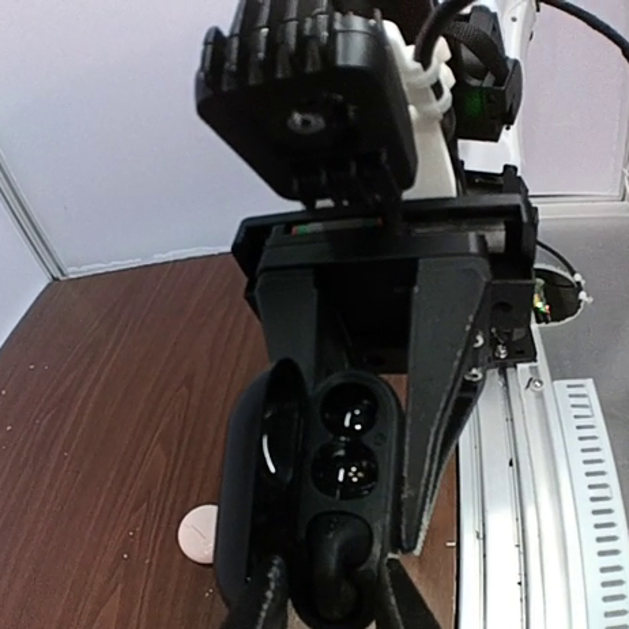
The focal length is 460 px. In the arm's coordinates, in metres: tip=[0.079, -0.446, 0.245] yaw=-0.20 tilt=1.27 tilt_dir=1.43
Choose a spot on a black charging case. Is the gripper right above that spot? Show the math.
Black charging case: at (349, 469)
Where the gripper would land: (331, 578)
Error right in the picture ≈ 0.005 m
Error up in the picture ≈ 0.025 m
Picture right, in the arm's axes = (cos(yaw), sin(yaw)) = (cos(-0.20), sin(-0.20)) = (0.980, -0.199)
Picture up, in the arm's axes = (-sin(yaw), cos(yaw)) = (0.199, 0.980)
Move = error right · picture right + error up · picture up = 0.005 · (0.980, -0.199) + 0.025 · (0.199, 0.980) = (0.010, 0.024) m
New position = tip + move = (0.079, -0.446) + (0.010, 0.024) = (0.089, -0.422) m
Distance to move = √(0.010² + 0.024²) = 0.026 m
Lined up (within 0.02 m)? 0.026 ≥ 0.02, so no
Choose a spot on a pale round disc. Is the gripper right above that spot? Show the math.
Pale round disc: at (199, 533)
Where the gripper would land: (331, 578)
Error right in the picture ≈ -0.149 m
Error up in the picture ≈ 0.111 m
Picture right, in the arm's axes = (cos(yaw), sin(yaw)) = (cos(-0.20), sin(-0.20)) = (0.980, -0.199)
Picture up, in the arm's axes = (-sin(yaw), cos(yaw)) = (0.199, 0.980)
Move = error right · picture right + error up · picture up = -0.149 · (0.980, -0.199) + 0.111 · (0.199, 0.980) = (-0.124, 0.138) m
New position = tip + move = (0.079, -0.446) + (-0.124, 0.138) = (-0.045, -0.308) m
Distance to move = √((-0.124)² + 0.138²) = 0.186 m
Lined up (within 0.02 m)? 0.186 ≥ 0.02, so no
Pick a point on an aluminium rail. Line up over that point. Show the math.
Aluminium rail: at (533, 518)
Where the gripper would land: (331, 578)
Error right in the picture ≈ 0.104 m
Error up in the picture ≈ 0.103 m
Picture right, in the arm's axes = (cos(yaw), sin(yaw)) = (cos(-0.20), sin(-0.20)) = (0.980, -0.199)
Picture up, in the arm's axes = (-sin(yaw), cos(yaw)) = (0.199, 0.980)
Move = error right · picture right + error up · picture up = 0.104 · (0.980, -0.199) + 0.103 · (0.199, 0.980) = (0.122, 0.080) m
New position = tip + move = (0.079, -0.446) + (0.122, 0.080) = (0.201, -0.366) m
Distance to move = √(0.122² + 0.080²) = 0.146 m
Already lined up (within 0.02 m)? 0.146 ≥ 0.02, so no
